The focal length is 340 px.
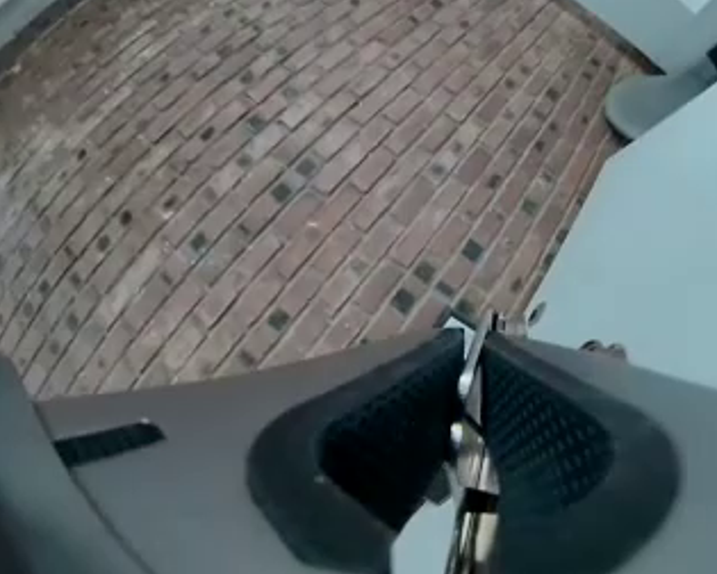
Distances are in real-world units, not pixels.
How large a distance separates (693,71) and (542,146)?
2.125 ft

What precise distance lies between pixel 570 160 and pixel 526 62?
1.101ft

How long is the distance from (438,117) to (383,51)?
0.248m

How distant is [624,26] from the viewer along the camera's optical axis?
0.639m

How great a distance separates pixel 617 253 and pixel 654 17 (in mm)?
867

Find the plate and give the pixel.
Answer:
[460, 518]

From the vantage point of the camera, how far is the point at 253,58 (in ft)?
2.561

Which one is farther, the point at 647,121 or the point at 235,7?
the point at 235,7

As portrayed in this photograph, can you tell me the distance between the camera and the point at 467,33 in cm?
76.6

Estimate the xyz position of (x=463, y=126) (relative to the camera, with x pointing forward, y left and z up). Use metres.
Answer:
(0.747, -0.244, 0.386)

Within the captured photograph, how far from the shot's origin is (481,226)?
28.72 inches

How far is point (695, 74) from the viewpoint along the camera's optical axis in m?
0.585

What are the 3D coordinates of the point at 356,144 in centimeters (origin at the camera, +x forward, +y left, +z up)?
(75.4, 1.7, 31.9)

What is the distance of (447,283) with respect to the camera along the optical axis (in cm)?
72.6

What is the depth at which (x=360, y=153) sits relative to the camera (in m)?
0.752

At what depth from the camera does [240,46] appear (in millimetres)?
785
